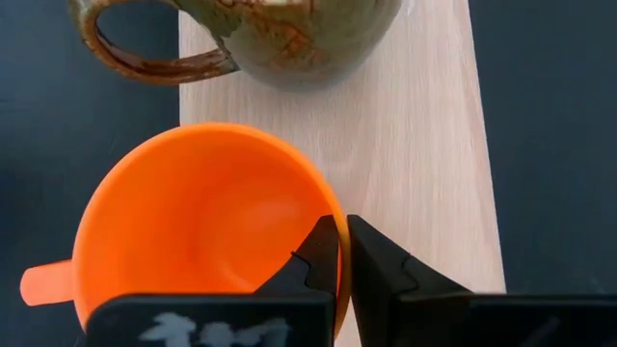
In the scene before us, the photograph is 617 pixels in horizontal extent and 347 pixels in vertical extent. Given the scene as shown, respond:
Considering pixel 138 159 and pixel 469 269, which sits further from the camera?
pixel 469 269

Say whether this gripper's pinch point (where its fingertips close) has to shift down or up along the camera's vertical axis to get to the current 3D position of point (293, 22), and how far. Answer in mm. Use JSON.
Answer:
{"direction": "up", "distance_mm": 67}

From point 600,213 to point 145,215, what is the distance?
276 millimetres

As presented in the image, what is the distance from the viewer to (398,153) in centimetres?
20.1

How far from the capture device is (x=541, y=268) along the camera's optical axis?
0.204m

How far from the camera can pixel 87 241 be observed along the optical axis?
10.3cm

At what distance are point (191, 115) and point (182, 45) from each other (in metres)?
0.052

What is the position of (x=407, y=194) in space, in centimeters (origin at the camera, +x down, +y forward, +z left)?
(1.3, 19.8, -6.2)

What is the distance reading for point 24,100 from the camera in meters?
0.262

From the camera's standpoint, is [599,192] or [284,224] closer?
[284,224]

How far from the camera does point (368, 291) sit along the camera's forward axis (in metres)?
0.075

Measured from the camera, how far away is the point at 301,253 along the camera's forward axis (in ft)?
0.246

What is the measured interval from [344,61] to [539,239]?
18.1cm

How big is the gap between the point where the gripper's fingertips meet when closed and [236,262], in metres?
0.068

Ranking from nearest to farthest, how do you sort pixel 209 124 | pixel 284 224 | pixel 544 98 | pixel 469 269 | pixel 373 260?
pixel 373 260
pixel 209 124
pixel 284 224
pixel 469 269
pixel 544 98

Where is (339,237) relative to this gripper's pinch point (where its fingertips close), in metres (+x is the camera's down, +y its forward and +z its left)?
(-0.001, -0.020, 0.002)

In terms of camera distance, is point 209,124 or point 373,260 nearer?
point 373,260

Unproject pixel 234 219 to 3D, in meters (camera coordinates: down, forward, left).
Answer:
(0.022, 0.151, 0.036)

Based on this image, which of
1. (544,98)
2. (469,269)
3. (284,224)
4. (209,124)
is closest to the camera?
(209,124)

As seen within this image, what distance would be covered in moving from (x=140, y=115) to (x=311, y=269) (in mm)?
246

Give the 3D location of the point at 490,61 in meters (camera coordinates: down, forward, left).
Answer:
(-0.083, 0.226, -0.132)

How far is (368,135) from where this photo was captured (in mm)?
204

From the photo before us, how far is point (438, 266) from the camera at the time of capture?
193mm

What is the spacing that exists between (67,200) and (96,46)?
0.181 m

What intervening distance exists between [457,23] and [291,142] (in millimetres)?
139

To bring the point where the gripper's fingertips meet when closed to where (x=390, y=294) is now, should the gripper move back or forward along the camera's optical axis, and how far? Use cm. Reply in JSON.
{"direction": "back", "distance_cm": 4.9}

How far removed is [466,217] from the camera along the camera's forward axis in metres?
0.195
